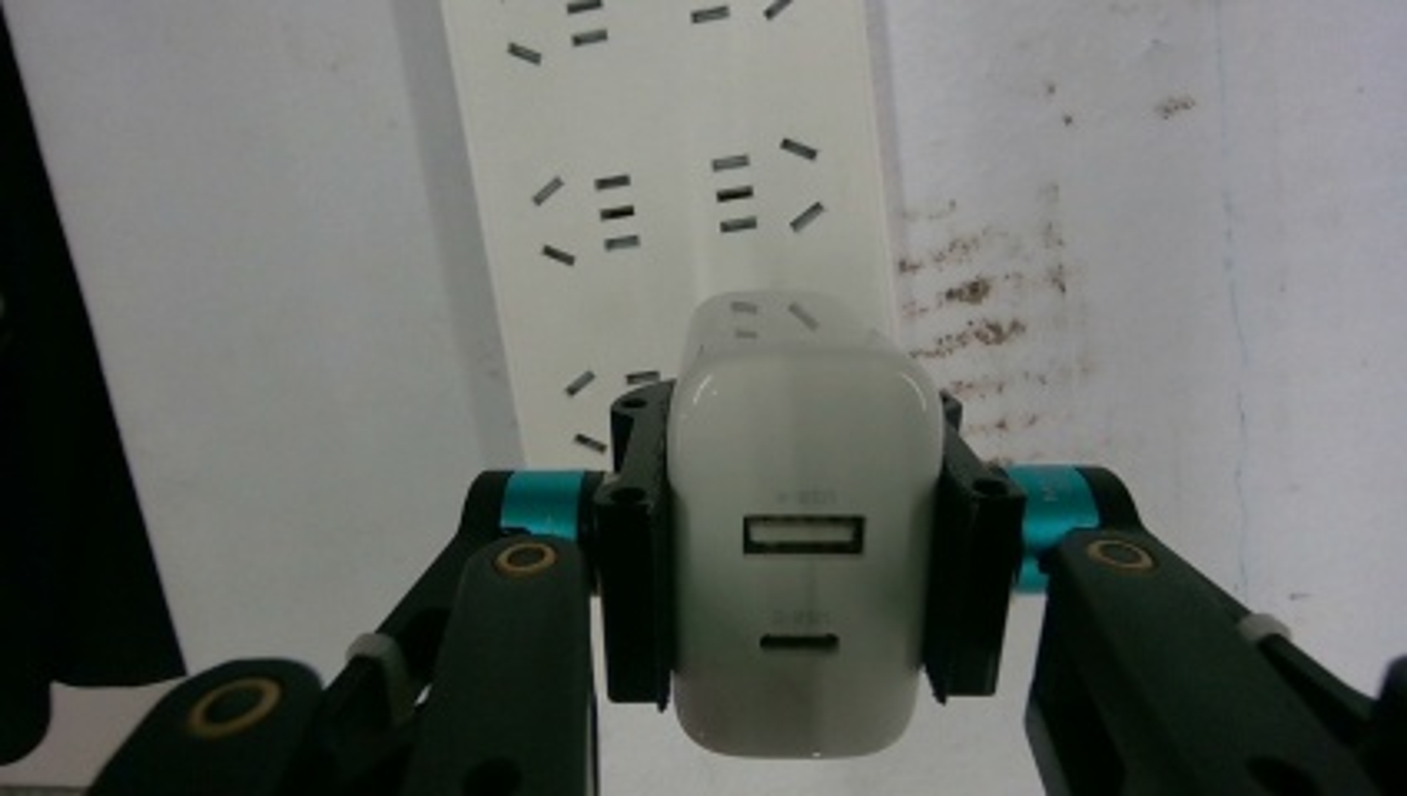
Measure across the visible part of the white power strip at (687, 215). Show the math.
True size: about 8.5 cm
Edge pixels: (486, 238), (882, 194)
Size in the image = sqrt((882 - 486)^2 + (238 - 194)^2) = 398 px
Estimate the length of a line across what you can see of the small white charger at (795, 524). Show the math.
True size: about 2.9 cm
Edge pixels: (675, 524), (930, 524)
Size in the image = 930 - 675 = 255 px
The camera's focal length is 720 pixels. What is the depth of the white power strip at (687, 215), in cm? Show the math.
Depth = focal length * true size / size in the image = 720 * 8.5 / 398 = 15.4 cm
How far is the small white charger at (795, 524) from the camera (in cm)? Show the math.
Depth = focal length * true size / size in the image = 720 * 2.9 / 255 = 8.2 cm
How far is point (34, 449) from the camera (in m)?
0.215
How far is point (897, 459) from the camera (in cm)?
8.0
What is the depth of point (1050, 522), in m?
0.083
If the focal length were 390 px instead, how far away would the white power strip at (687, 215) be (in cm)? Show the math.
Depth = focal length * true size / size in the image = 390 * 8.5 / 398 = 8.3 cm
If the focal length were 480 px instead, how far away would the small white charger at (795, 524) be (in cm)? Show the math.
Depth = focal length * true size / size in the image = 480 * 2.9 / 255 = 5.5 cm
